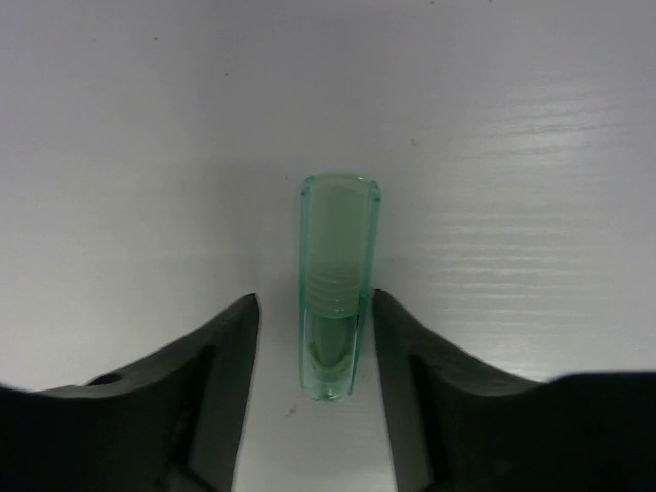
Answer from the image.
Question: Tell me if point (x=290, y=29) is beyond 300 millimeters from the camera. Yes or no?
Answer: no

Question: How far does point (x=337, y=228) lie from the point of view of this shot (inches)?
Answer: 5 inches

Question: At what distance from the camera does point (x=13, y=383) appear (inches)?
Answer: 7 inches

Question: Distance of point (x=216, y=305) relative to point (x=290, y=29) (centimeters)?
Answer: 11 centimeters

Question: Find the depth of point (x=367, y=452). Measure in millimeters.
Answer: 163 millimeters

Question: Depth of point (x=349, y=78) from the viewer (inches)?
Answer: 5 inches

